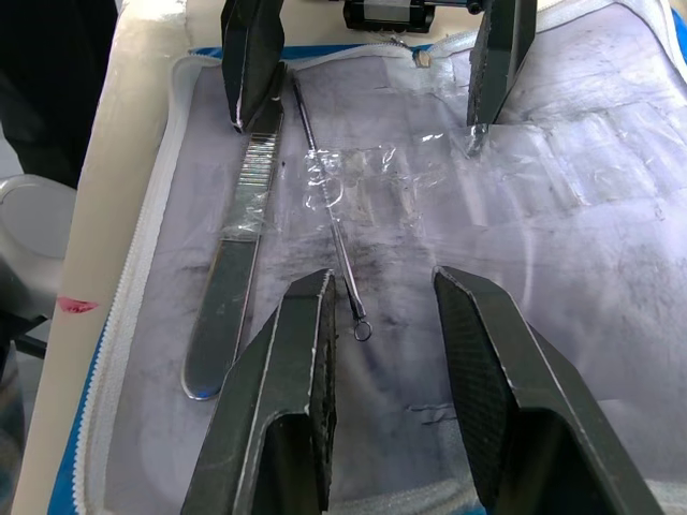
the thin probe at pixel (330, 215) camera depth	11.4 centimetres.
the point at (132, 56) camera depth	16.1 centimetres.
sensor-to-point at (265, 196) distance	11.6 centimetres.
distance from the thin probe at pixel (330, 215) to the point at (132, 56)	11.3 centimetres.
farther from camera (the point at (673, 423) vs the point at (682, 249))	The point at (682, 249).
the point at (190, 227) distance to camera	10.9 centimetres.
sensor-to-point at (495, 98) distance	11.8 centimetres.
